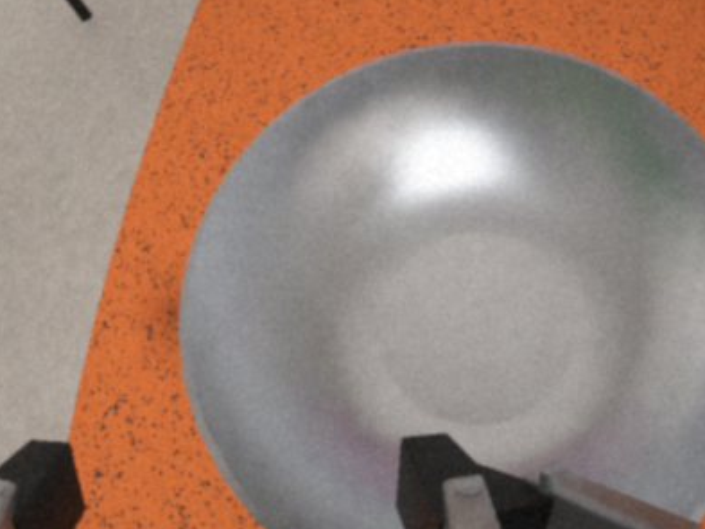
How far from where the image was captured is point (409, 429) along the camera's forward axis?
178 millimetres

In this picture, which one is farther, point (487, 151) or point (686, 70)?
point (686, 70)

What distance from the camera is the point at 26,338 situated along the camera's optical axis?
1376 mm

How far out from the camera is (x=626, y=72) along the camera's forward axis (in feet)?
0.782

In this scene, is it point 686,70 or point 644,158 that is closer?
point 644,158

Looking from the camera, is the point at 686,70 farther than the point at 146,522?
Yes

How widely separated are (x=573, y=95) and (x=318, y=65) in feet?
0.514

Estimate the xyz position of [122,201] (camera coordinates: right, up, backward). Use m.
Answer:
(-0.758, 0.213, -1.542)

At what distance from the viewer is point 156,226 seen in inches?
9.98

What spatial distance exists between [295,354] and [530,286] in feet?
0.318

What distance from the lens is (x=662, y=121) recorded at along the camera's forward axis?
0.523 feet

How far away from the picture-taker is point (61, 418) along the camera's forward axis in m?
1.220

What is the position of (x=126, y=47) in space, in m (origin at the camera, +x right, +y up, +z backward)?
(-1.011, 1.015, -2.005)

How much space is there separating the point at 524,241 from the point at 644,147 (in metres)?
0.064

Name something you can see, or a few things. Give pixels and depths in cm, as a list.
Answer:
- bowl (472, 300): 19.8 cm

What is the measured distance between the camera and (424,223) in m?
0.216

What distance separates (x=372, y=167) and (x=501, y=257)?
0.066 meters

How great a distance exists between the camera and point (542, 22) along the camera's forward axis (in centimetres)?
26.6
